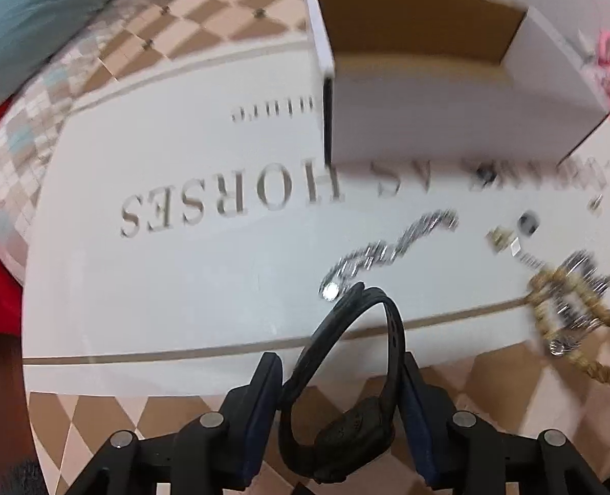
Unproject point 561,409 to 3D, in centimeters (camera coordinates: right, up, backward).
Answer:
(15.3, -9.5, -12.2)

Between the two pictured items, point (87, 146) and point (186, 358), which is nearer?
point (186, 358)

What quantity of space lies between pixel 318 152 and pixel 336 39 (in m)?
0.109

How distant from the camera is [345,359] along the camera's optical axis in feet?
0.477

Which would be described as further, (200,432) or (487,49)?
(487,49)

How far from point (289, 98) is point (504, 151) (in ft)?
0.490

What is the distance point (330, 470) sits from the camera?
0.092 meters

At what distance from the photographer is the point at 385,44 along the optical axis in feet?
0.688

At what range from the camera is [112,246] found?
0.576ft

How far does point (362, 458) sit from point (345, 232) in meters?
0.112

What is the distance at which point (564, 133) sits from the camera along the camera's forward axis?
14.2 cm

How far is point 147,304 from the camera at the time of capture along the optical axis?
0.162 metres

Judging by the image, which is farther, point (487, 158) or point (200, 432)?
point (487, 158)

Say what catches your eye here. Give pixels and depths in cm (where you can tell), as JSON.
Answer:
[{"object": "open white cardboard box", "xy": [436, 99], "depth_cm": 13.2}, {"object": "black wristband", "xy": [348, 381], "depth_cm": 14.2}, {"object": "black ring", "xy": [528, 223]}, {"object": "blue blanket", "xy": [27, 22]}, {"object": "thin silver bracelet", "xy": [395, 248]}, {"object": "bead bracelet", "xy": [584, 334]}]

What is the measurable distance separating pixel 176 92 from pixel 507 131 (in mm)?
239

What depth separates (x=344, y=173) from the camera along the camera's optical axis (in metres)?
0.179

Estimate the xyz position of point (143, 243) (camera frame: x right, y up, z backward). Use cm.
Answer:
(-9.9, 0.5, -17.4)

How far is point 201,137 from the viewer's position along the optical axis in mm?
197
